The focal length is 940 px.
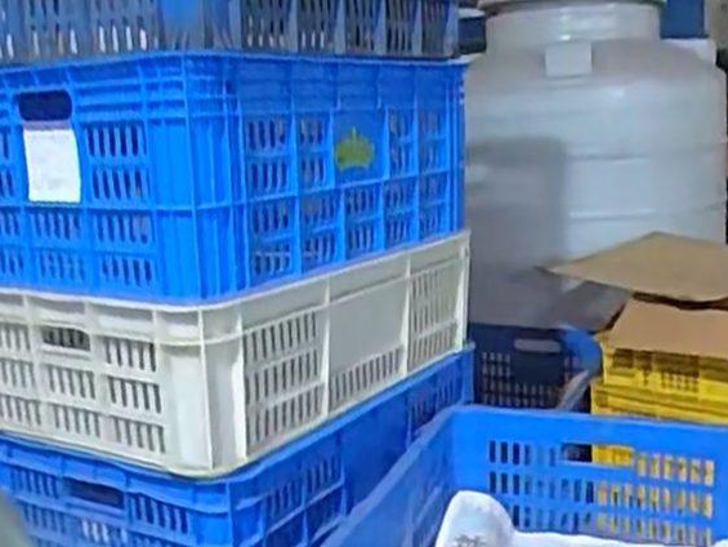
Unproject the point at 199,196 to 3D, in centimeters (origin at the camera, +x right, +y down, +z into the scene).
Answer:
(-15.1, -7.0, 85.5)

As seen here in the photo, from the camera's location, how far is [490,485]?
1.26 meters

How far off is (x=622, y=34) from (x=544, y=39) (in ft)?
0.68

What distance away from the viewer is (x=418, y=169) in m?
1.16

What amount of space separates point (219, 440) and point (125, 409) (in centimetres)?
10.6

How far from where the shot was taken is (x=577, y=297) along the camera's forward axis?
81.75 inches

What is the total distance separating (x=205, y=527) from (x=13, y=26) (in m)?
0.53

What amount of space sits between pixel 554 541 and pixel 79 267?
687 mm

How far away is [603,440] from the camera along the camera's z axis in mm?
1186

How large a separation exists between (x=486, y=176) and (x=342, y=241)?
1049 millimetres

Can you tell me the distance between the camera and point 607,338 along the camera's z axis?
1791mm

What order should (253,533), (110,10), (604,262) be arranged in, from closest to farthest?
(110,10)
(253,533)
(604,262)

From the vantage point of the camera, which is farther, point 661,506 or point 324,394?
point 661,506

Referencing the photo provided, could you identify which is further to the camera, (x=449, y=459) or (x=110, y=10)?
(x=449, y=459)

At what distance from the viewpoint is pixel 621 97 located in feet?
6.67

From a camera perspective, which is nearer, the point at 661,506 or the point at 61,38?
the point at 61,38

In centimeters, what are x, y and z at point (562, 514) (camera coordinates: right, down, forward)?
(26.3, 31.8, 124.0)

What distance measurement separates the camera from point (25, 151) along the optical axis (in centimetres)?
91.3

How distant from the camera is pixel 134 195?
86.0 centimetres

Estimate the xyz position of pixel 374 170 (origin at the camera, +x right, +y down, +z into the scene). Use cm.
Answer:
(1.2, -11.8, 108.2)

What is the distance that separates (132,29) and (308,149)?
0.22 meters

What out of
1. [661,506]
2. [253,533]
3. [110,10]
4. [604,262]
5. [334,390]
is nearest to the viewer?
[110,10]

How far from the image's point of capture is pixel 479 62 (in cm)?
199.9
